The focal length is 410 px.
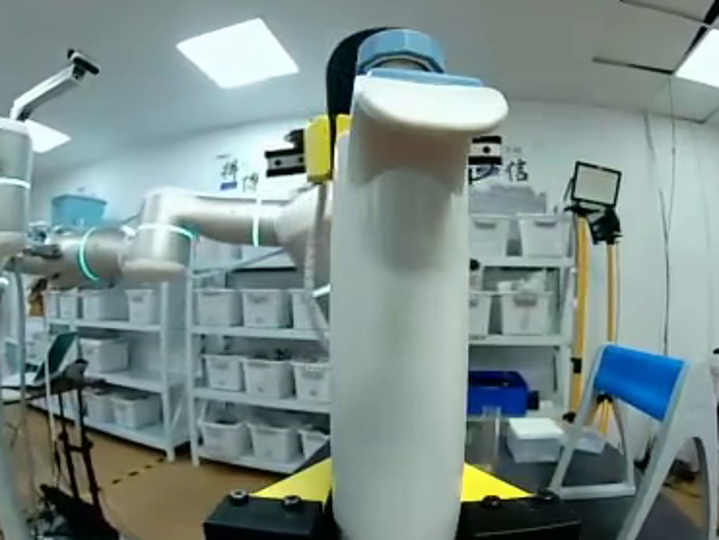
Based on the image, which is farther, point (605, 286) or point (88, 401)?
point (88, 401)

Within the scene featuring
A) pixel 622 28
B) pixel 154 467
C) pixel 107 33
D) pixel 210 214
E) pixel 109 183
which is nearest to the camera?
pixel 210 214

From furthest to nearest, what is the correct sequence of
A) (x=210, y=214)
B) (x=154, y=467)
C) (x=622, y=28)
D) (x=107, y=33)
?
1. (x=154, y=467)
2. (x=107, y=33)
3. (x=622, y=28)
4. (x=210, y=214)

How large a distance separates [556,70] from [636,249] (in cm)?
132.4

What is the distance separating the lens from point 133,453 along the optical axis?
2493mm

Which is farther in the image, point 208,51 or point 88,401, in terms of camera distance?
point 88,401

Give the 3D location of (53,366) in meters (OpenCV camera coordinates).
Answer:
(-1.332, 0.365, 1.369)

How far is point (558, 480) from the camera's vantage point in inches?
21.83

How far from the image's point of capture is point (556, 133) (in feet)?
8.491

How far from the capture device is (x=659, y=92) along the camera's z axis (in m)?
2.118

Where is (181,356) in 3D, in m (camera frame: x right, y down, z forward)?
(-1.390, 0.636, 2.925)

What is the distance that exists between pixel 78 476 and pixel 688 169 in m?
4.798

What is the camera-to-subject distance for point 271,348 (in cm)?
288.3

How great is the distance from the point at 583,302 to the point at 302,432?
5.767ft

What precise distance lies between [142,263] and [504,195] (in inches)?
94.31

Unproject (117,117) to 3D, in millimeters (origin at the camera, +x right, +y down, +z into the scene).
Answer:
(-2104, -1361, 2939)

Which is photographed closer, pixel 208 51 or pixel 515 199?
pixel 208 51

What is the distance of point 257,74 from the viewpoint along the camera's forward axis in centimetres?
248.4

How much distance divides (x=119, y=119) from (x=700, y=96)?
180.52 inches

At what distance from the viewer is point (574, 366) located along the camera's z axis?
1830 mm

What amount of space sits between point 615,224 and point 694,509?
5.609 feet

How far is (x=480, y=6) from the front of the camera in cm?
176.4

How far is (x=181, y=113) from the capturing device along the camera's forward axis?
119.43 inches
